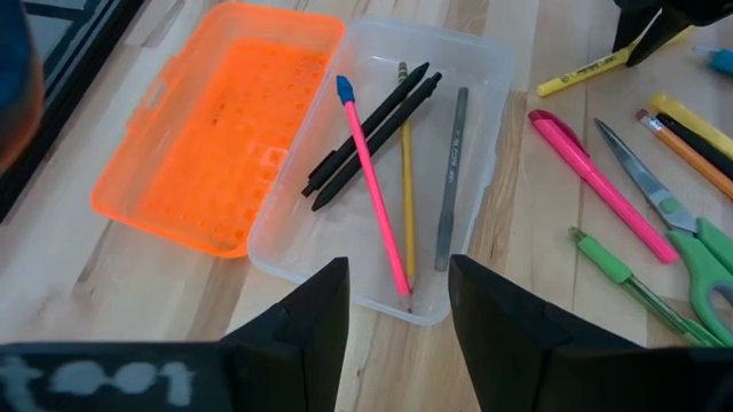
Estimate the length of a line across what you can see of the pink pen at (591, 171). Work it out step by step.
True size: about 13.9 cm
Endpoints: (535, 109), (673, 261)
Apparent size = sqrt((673 - 535)^2 + (261 - 109)^2) = 205 px
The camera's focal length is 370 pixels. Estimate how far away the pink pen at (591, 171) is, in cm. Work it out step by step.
Depth = focal length * true size / apparent size = 370 * 13.9 / 205 = 25.1 cm
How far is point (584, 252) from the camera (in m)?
0.244
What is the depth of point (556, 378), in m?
0.057
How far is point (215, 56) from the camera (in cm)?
34.0
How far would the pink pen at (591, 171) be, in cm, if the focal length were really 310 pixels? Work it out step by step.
Depth = focal length * true size / apparent size = 310 * 13.9 / 205 = 21.0 cm
